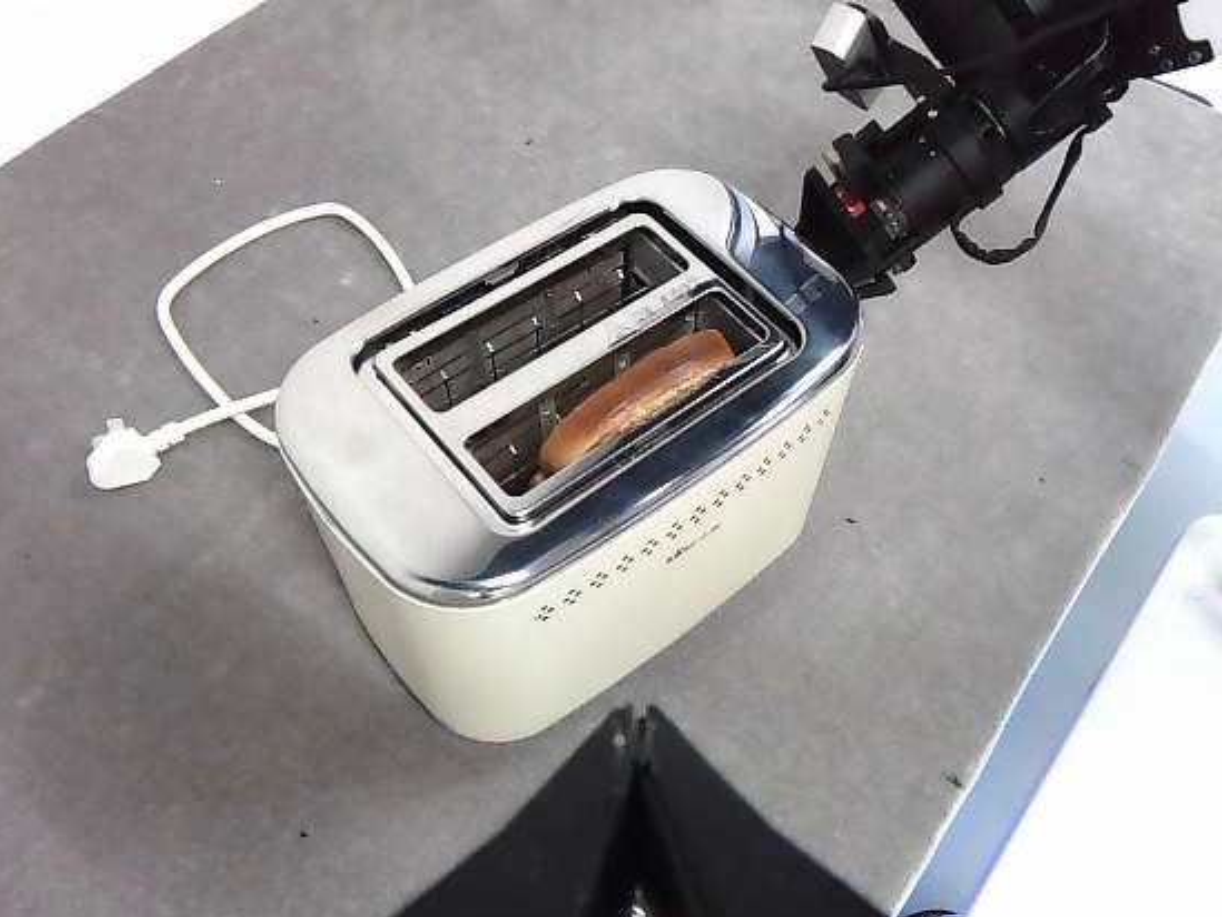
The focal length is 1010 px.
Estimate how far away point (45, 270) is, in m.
0.678
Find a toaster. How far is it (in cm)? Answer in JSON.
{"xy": [513, 590], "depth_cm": 37.5}
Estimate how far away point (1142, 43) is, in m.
0.477
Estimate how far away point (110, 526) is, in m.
0.582
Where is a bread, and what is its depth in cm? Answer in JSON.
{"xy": [671, 372], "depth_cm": 41.3}
